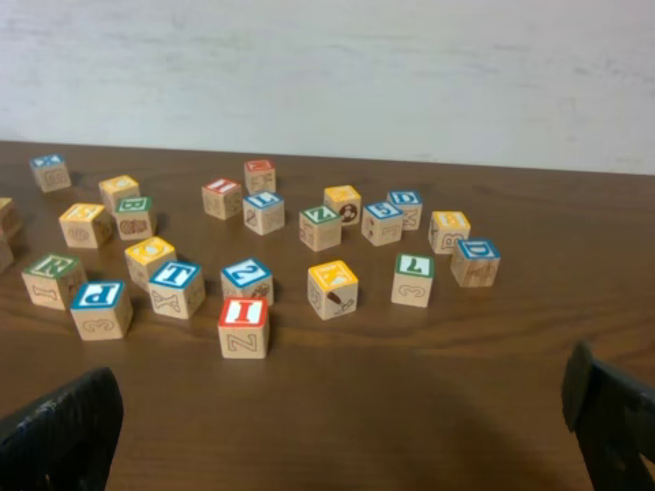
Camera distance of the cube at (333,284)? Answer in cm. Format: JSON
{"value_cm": 32.9}
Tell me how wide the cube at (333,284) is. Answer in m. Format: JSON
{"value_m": 0.040}
